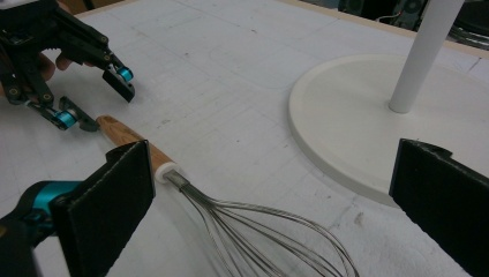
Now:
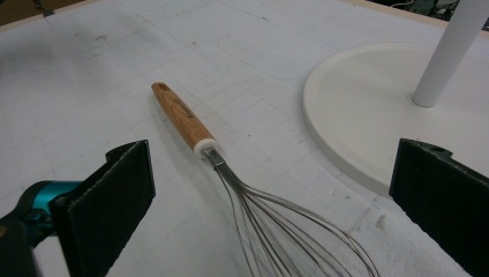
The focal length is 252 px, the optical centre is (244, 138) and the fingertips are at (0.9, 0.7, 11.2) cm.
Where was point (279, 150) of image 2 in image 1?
[266, 155]
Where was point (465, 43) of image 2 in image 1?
[432, 52]
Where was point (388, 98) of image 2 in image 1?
[367, 105]
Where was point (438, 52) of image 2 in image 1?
[409, 61]
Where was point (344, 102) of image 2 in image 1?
[327, 109]
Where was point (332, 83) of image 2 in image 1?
[316, 92]
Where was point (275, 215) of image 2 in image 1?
[249, 222]
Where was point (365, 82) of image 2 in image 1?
[346, 90]
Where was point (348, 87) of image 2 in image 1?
[331, 95]
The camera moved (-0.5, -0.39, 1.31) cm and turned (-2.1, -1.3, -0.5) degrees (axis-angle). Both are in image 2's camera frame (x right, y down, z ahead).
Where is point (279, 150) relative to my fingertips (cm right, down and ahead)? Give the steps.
Same point in image 1: (266, 155)
Lens distortion: small
Without the rotation = (266, 155) rotated by (2.1, 1.3, 0.5) degrees = (272, 146)
Disparity in x = 272 - 279 = -7 px, too small to triangulate
Depth ≈ 20.9 cm
Right of the camera = (x - centre x) × depth / focal length = (279 - 244) × 20.9 / 252 = 2.9 cm
Down from the camera = (y - centre y) × depth / focal length = (150 - 138) × 20.9 / 252 = 1.0 cm
From the fingertips = (right, down, depth) - fingertips = (2.9, 1.0, 20.9) - (0.9, 0.7, 11.2) = (2.0, 0.3, 9.7) cm
Between the fingers? no
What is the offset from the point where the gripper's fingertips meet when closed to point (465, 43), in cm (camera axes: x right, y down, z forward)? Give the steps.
Same point in image 1: (432, 52)
Lens distortion: small
Without the rotation = (432, 52) rotated by (2.1, 1.3, 0.5) degrees = (444, 42)
Disparity in x = 444 - 465 = -21 px
Pixels from centre = 444 - 244 = 200 px
Depth = (focal length × move right - pixels from centre × move ahead) / disparity = (252 × (-0.5) - 200 × 1.31) / (-21) = (-126 - 262) / (-21) = -388 / (-21) = 18.5 cm
Right of the camera ≈ 16.4 cm
Down from the camera ≈ -7.1 cm
From the fingertips = (right, down, depth) - fingertips = (16.4, -7.1, 18.5) - (0.9, 0.7, 11.2) = (15.5, -7.8, 7.3) cm
Between the fingers? no
